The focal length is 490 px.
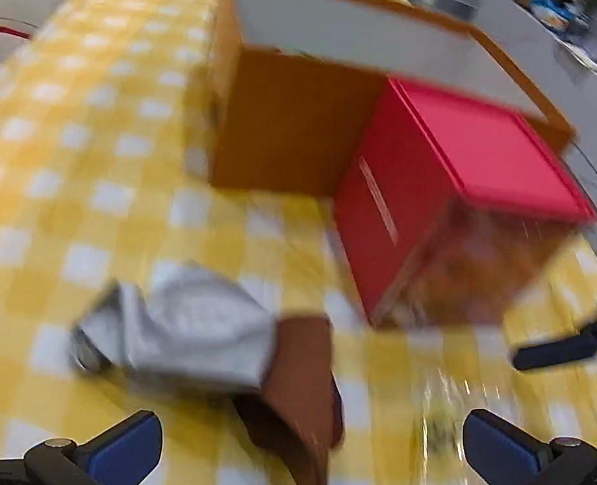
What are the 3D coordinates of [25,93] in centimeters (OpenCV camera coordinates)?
(-25.3, -14.5, 38.6)

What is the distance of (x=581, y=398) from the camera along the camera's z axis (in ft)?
1.02

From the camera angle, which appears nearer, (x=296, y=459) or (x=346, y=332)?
(x=296, y=459)

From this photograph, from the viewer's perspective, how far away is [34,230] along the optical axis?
0.930 ft

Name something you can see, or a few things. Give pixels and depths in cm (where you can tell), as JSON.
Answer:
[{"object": "red-lidded clear box", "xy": [459, 210]}, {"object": "yellow checked tablecloth", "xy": [5, 229], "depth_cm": 27.8}, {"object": "clear crinkled plastic bag", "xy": [440, 431]}, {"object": "grey cloth", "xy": [186, 327], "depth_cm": 24.2}, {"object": "open orange box", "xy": [310, 86], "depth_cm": 30.0}]

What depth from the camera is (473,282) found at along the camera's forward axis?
0.29 m

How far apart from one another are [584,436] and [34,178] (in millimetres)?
442

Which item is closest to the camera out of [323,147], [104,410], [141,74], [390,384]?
[104,410]

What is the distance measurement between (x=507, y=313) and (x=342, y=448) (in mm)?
178

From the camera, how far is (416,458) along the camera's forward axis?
24.8 cm

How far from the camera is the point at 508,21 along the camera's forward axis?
2.20m

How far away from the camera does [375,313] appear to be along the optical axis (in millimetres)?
300

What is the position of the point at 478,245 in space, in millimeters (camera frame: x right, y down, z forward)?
(102, 0, 265)

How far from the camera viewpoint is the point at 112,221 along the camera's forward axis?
307mm

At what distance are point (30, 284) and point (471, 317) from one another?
0.945 feet

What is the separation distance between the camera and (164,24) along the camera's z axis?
540 mm

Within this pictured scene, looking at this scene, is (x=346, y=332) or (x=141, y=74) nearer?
(x=346, y=332)

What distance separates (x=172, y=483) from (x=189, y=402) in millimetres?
45
